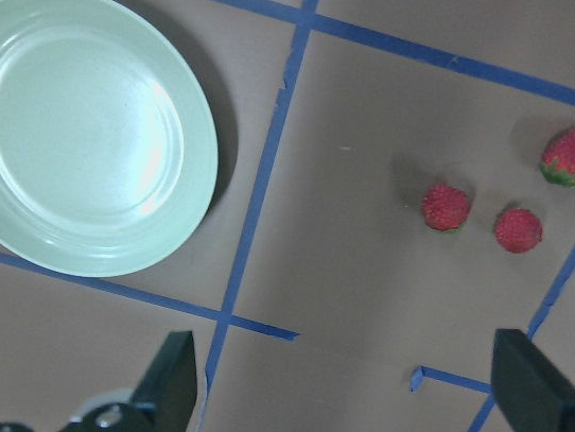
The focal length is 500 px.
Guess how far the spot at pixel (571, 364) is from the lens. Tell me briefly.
389 millimetres.

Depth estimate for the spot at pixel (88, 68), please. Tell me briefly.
Depth: 340 millimetres.

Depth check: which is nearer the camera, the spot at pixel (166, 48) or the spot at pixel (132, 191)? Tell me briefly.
The spot at pixel (166, 48).

